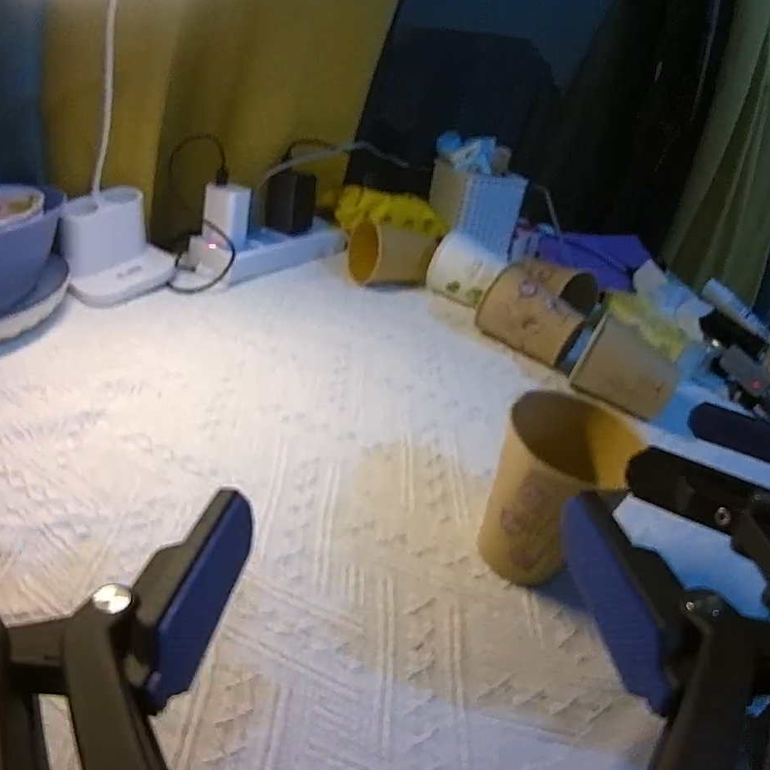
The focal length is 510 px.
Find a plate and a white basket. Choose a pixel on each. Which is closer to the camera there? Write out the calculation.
Plate: at (8, 324), depth ~ 29.5 cm
White basket: at (478, 205), depth ~ 61.7 cm
Comparison: 29.5 < 61.7
Closer to the camera: plate
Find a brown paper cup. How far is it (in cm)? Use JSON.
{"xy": [565, 445], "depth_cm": 26.1}
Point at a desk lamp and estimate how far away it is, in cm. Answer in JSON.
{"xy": [109, 253], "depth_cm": 40.7}
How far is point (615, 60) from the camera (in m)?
1.060
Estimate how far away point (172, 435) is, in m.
0.280
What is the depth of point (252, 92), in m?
0.453
